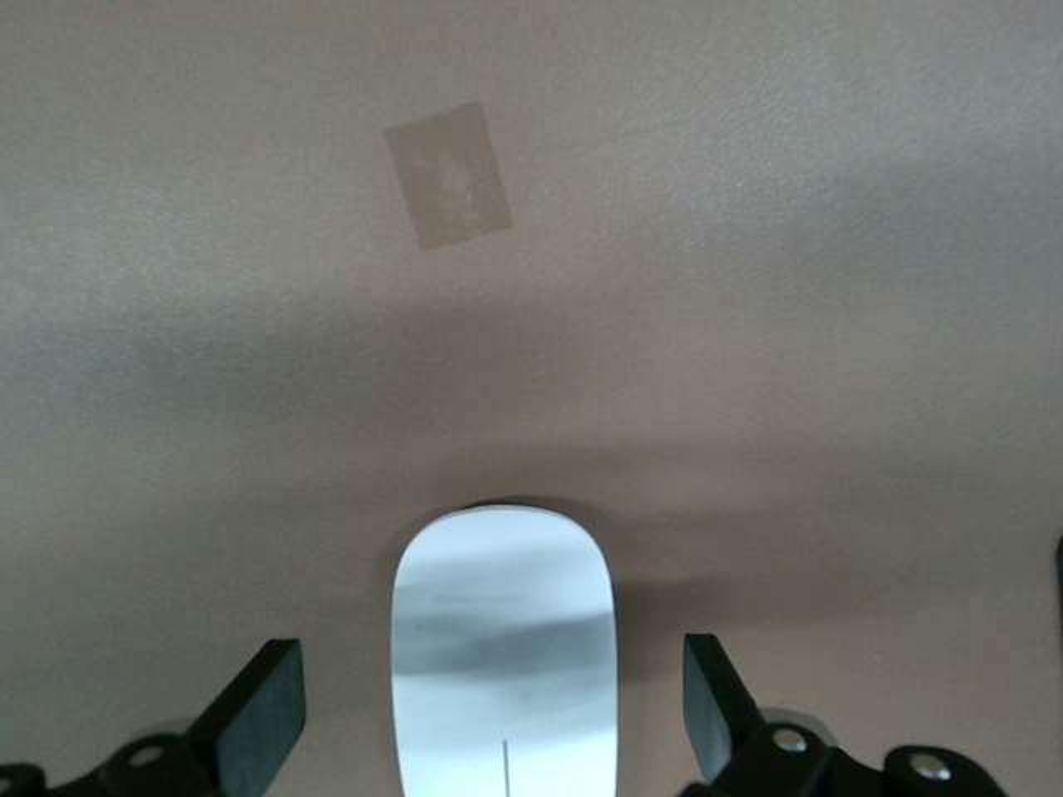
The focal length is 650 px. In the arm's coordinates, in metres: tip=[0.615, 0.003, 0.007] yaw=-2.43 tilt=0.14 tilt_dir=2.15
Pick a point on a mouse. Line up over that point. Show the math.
Mouse: pixel (502, 656)
Spot straight below the gripper: (497, 642)
Offset right in the image ≈ 0.001 m
Offset up in the image ≈ -0.003 m
Image right, in the arm's axes = (cos(yaw), sin(yaw)) = (cos(-2.43), sin(-2.43)) = (-0.757, -0.653)
Image up, in the arm's axes = (-sin(yaw), cos(yaw)) = (0.653, -0.757)
Move = offset right × image right + offset up × image up = 0.001 × (-0.757, -0.653) + (-0.003) × (0.653, -0.757) = (-0.003, 0.002) m
New position = tip + move = (0.615, 0.003) + (-0.003, 0.002) = (0.612, 0.005) m
Length of the move = √((-0.003)² + 0.002²) = 0.004 m
Lined up already (within 0.02 m)? 0.004 < 0.02, so yes
